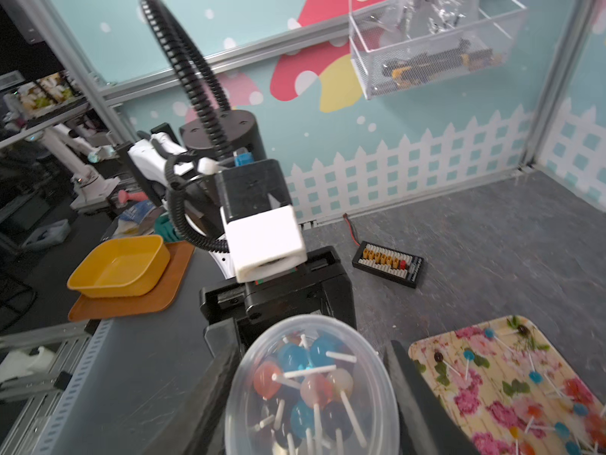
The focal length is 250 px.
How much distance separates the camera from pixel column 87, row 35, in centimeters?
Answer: Pixel column 87, row 35 sits about 48.7 cm away.
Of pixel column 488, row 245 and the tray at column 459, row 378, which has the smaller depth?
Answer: Going with the tray at column 459, row 378.
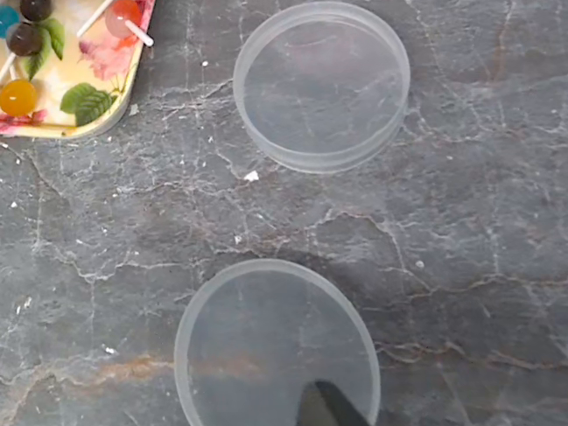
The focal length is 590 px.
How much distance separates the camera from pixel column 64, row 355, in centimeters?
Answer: Pixel column 64, row 355 sits about 19.7 cm away.
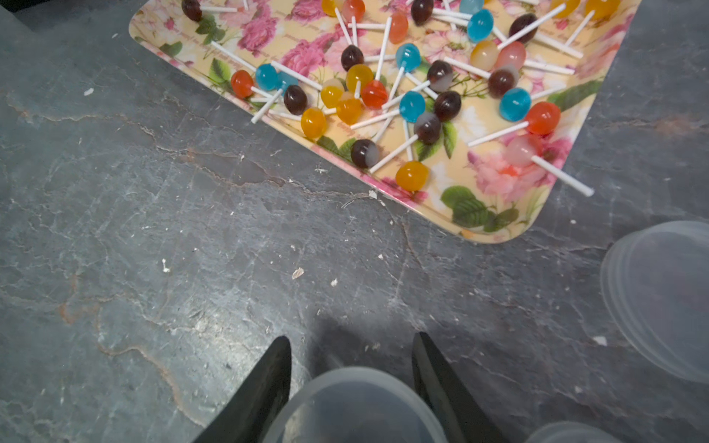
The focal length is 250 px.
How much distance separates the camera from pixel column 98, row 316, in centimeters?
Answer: Pixel column 98, row 316 sits about 13.1 cm away.
